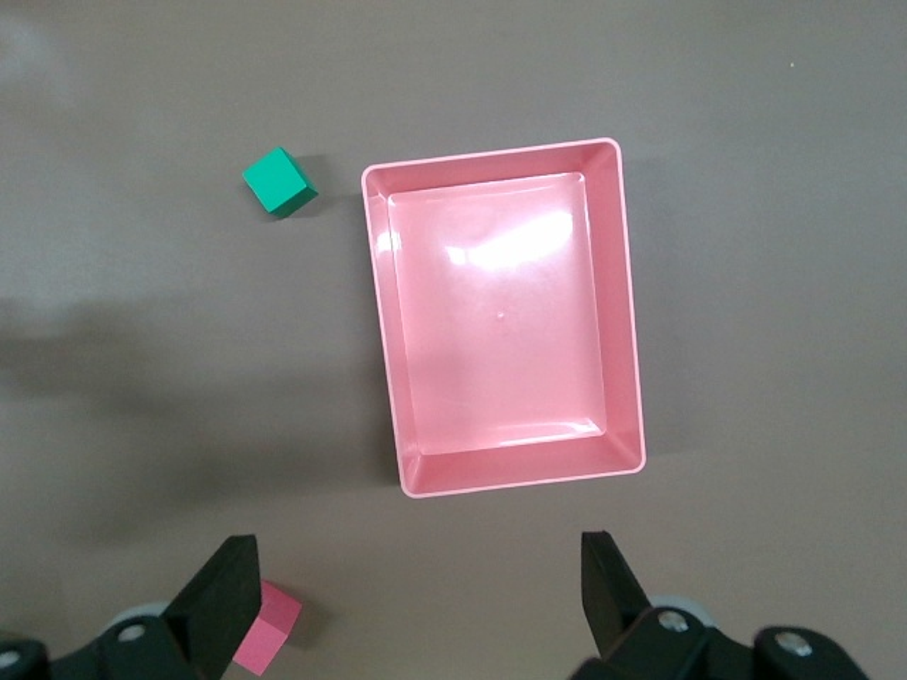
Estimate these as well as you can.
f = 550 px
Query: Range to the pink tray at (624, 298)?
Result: 53.9 cm
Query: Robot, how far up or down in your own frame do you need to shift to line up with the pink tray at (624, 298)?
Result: 5.9 cm up
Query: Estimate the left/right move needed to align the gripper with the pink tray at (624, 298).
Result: 17.9 cm right
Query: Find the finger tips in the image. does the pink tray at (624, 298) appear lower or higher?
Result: higher
